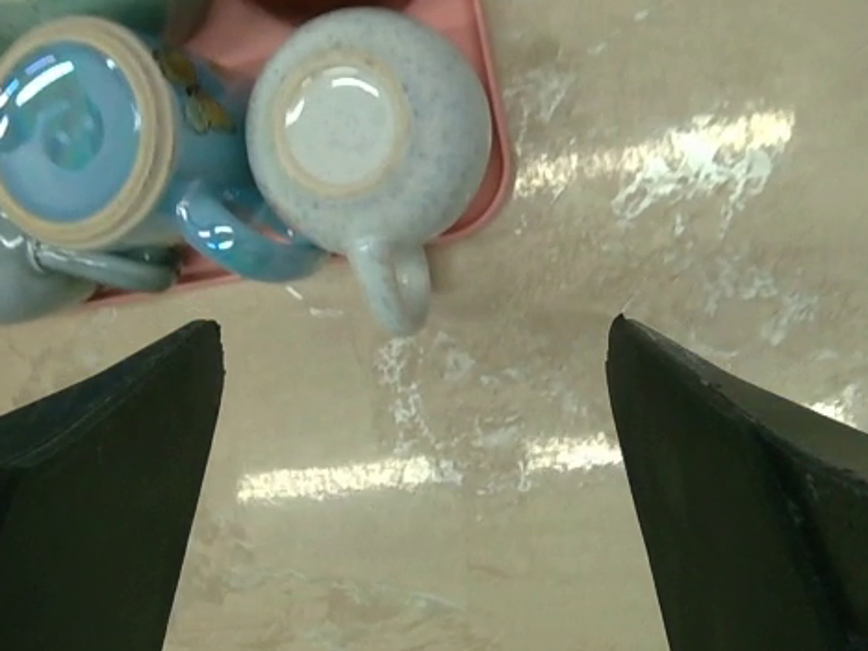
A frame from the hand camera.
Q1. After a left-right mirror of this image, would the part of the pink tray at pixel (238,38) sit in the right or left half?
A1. right

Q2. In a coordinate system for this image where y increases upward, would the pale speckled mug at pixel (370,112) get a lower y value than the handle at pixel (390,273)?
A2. no

